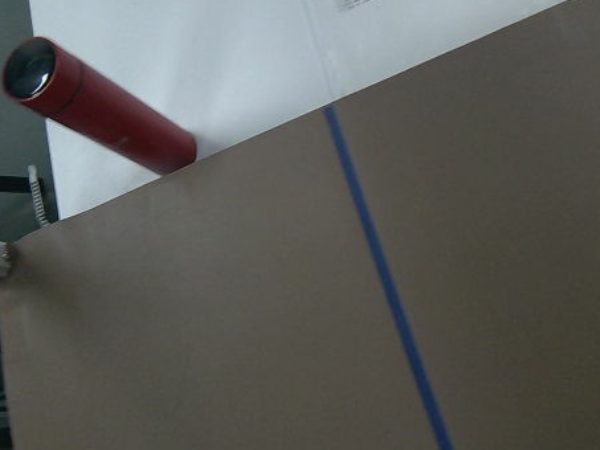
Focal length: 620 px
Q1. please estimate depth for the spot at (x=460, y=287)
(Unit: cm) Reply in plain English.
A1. From the viewpoint of this photo, the spot at (x=460, y=287) is 47.6 centimeters away.

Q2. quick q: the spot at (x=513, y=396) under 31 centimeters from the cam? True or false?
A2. false

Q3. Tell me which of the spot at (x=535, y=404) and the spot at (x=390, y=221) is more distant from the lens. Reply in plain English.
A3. Of the spot at (x=535, y=404) and the spot at (x=390, y=221), the one sitting further away is the spot at (x=390, y=221).

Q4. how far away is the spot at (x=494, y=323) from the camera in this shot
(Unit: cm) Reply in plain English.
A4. Relative to the camera, the spot at (x=494, y=323) sits at a depth of 46.1 centimeters.

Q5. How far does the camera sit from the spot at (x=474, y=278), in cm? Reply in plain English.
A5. The distance from the camera to the spot at (x=474, y=278) is 47.4 centimeters.

